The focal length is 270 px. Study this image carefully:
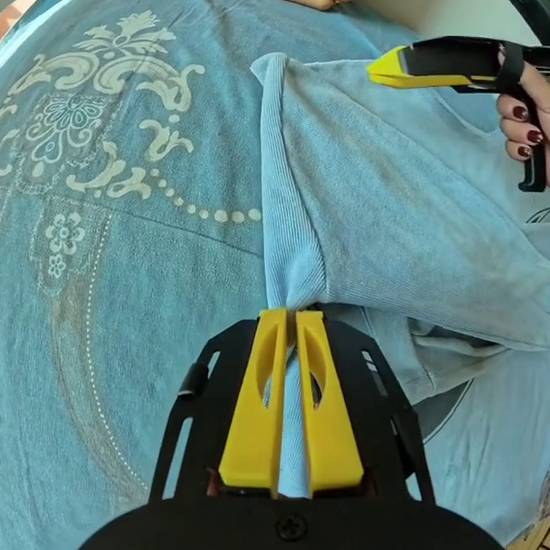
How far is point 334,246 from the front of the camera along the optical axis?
32.8cm

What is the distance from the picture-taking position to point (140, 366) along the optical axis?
28.3 centimetres

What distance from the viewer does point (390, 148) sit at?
406 millimetres

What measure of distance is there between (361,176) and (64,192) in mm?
407

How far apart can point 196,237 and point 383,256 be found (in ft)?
0.792

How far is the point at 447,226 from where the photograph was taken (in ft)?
1.318

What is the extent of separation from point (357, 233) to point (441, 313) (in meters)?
0.178

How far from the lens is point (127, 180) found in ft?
1.026

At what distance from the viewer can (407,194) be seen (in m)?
0.392

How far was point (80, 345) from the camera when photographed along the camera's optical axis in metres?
0.268

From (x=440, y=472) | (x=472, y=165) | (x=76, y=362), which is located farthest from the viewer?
(x=472, y=165)

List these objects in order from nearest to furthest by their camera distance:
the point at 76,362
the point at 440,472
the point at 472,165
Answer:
the point at 76,362, the point at 440,472, the point at 472,165

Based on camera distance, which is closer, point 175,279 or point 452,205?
point 175,279

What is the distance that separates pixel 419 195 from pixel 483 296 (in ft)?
0.695

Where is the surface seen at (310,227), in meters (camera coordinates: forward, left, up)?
(0.318, -0.041, 0.057)

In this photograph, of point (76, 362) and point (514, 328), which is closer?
point (76, 362)

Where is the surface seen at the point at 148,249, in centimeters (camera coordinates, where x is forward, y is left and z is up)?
(30.7, 15.1, 3.3)

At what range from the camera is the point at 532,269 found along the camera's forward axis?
465mm

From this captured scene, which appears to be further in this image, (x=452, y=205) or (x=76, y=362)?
(x=452, y=205)

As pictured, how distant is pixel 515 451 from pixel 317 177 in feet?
2.638

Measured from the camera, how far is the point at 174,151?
334mm

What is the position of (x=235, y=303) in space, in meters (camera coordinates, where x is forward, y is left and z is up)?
(0.321, 0.048, -0.033)

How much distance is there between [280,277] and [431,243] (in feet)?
0.835
